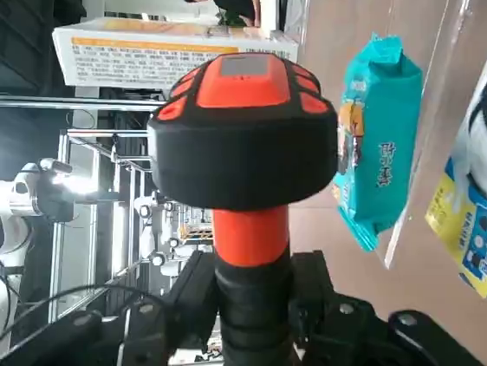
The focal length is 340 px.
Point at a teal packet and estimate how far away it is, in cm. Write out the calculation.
Location: (378, 140)
Edge pixels: (362, 247), (390, 37)
Size in pixels = sqrt((390 - 362)^2 + (247 - 37)^2) = 212 px
Real size ≈ 12.4 cm
Distance from the camera = focal length * real size / size in pixels = 340 * 12.4 / 212 = 19.9 cm
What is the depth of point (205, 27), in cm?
27.4
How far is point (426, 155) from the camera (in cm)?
30.8
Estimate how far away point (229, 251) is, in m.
0.11
